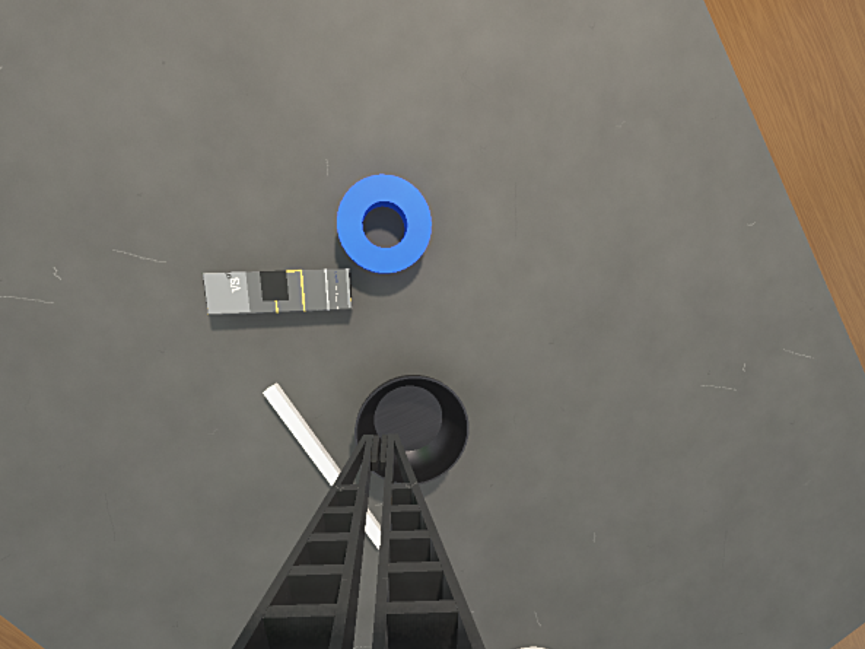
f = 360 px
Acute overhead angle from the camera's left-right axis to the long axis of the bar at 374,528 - 59 deg
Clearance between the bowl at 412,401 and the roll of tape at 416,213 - 8 cm
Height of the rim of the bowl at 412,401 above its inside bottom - 3 cm
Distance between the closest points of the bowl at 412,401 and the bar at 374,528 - 3 cm
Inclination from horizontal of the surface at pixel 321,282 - 0 deg
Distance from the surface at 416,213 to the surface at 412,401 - 14 cm
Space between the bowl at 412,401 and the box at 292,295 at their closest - 6 cm
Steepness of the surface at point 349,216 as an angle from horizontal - 0 deg
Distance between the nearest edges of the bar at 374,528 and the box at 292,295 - 6 cm
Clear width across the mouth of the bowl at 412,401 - 8 cm
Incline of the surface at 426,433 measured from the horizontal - 1 deg
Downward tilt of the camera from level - 77 deg
